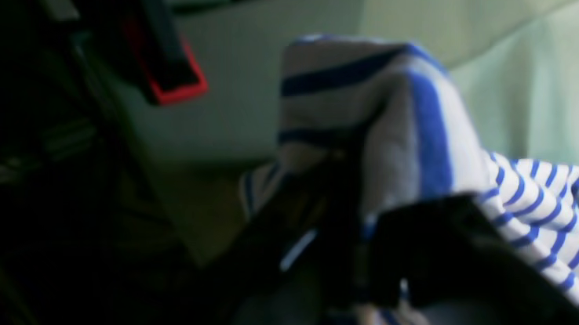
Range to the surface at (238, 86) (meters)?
The camera is 0.280 m from the surface at (238, 86).
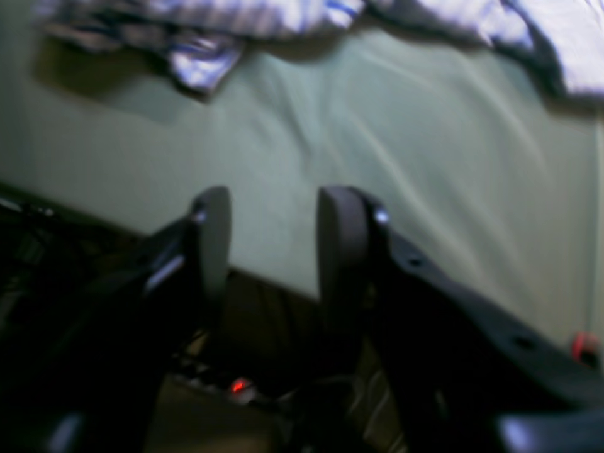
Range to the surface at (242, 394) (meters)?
The camera is 0.833 m from the surface at (242, 394).
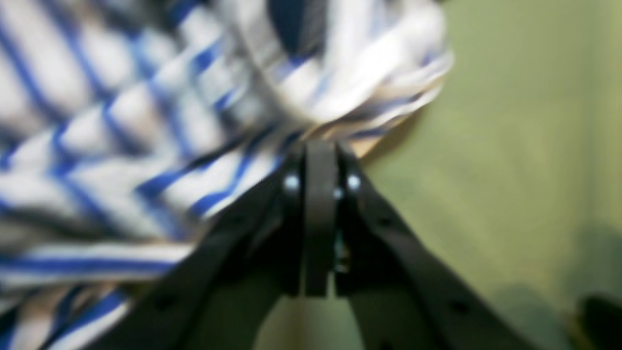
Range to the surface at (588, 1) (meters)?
The camera is 0.234 m from the surface at (588, 1).
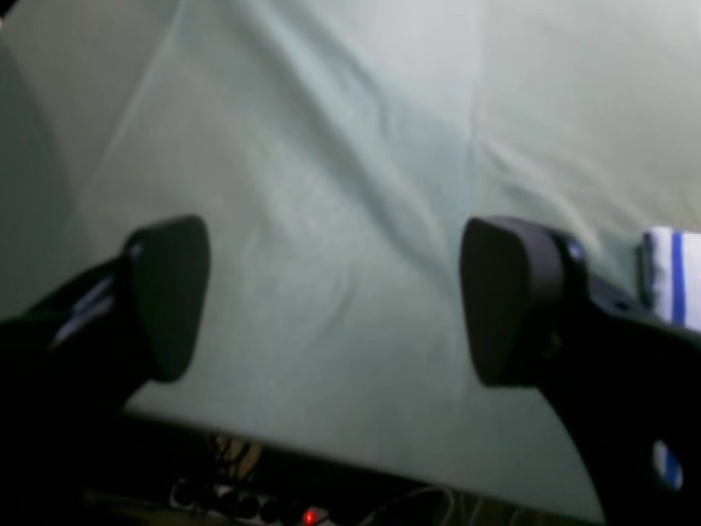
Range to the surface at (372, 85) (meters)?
The camera is 0.313 m from the surface at (372, 85).
